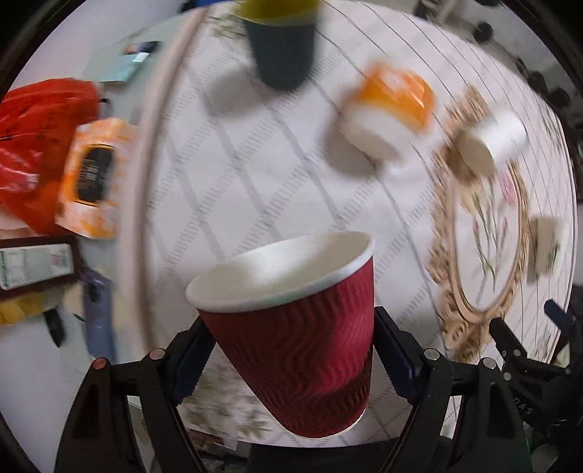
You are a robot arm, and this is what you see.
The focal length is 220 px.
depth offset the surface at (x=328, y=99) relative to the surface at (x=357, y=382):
10.8 centimeters
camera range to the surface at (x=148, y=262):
21.1 centimeters
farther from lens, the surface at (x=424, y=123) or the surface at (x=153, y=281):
the surface at (x=153, y=281)
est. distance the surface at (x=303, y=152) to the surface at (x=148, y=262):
20.0 centimeters
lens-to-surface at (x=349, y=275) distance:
6.7 centimeters
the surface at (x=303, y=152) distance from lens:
19.7 centimeters
